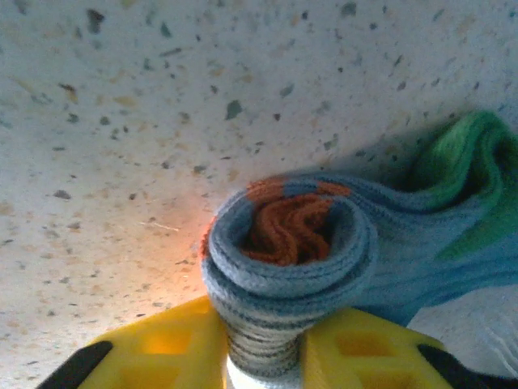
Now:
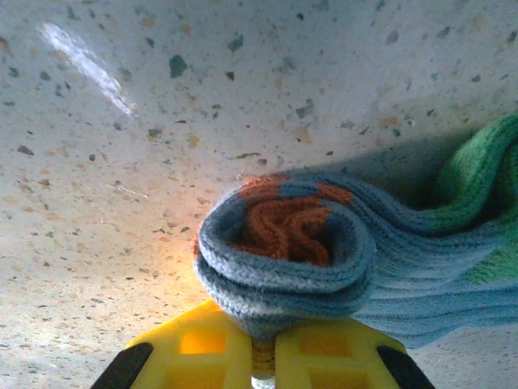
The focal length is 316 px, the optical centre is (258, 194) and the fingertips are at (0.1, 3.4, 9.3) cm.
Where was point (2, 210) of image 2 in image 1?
[16, 260]
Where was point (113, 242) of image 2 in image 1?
[132, 280]
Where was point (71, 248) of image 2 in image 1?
[85, 292]
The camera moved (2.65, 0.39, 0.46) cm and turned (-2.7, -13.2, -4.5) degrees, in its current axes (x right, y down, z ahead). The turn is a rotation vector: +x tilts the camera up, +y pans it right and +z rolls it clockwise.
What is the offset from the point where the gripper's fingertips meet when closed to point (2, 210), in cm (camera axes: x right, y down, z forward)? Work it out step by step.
In image 1: (16, 260)
Lens distortion: small
With the camera's turn undone = (16, 260) rotated by (2.7, 13.2, 4.5) degrees = (114, 223)
Shift in x = 114 - 2 = 112 px
Pixels from centre = 114 - 258 = -144 px
Depth = (focal length · move right - pixels from centre · move ahead) / shift = (316 · 2.65 - (-144) · 0.46) / 112 = (837.4 - (-66.24)) / 112 = 903.64 / 112 = 8.1 cm
Right of the camera = (x - centre x) · depth / focal length = (2 - 258) · 8.1 / 316 = -6.6 cm
Down from the camera = (y - centre y) · depth / focal length = (210 - 194) · 8.1 / 316 = 0.4 cm
From the fingertips = (right, down, depth) - fingertips = (-6.6, 0.4, 8.1) - (0.1, 3.4, 9.3) = (-6.7, -3.0, -1.2) cm
Between the fingers? no
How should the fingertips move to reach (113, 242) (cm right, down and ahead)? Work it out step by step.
In image 1: (132, 280)
Lens distortion: small
With the camera's turn undone = (132, 280) rotated by (2.7, 13.2, 4.5) degrees = (206, 253)
Shift in x = 206 - 113 = 93 px
Pixels from centre = 206 - 258 = -52 px
Depth = (focal length · move right - pixels from centre · move ahead) / shift = (316 · 2.65 - (-52) · 0.46) / 93 = (837.4 - (-23.92)) / 93 = 861.32 / 93 = 9.3 cm
Right of the camera = (x - centre x) · depth / focal length = (113 - 258) · 9.3 / 316 = -4.3 cm
Down from the camera = (y - centre y) · depth / focal length = (242 - 194) · 9.3 / 316 = 1.4 cm
From the fingertips = (right, down, depth) - fingertips = (-4.3, 1.4, 9.3) - (0.1, 3.4, 9.3) = (-4.4, -2.0, 0.0) cm
Between the fingers? no
